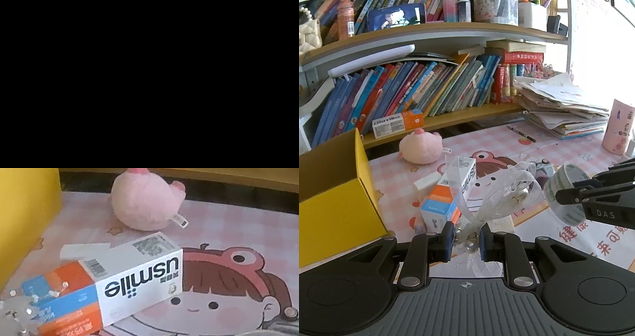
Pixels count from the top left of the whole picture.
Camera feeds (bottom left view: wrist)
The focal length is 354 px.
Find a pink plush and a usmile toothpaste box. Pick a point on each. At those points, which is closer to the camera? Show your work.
Pink plush: pixel (146, 202), depth ≈ 39.5 cm
Usmile toothpaste box: pixel (106, 289), depth ≈ 29.4 cm
Compare the depths: 29.4 < 39.5
Closer to the camera: usmile toothpaste box
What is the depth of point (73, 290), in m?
0.276
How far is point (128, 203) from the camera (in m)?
0.397
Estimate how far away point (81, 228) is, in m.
0.448
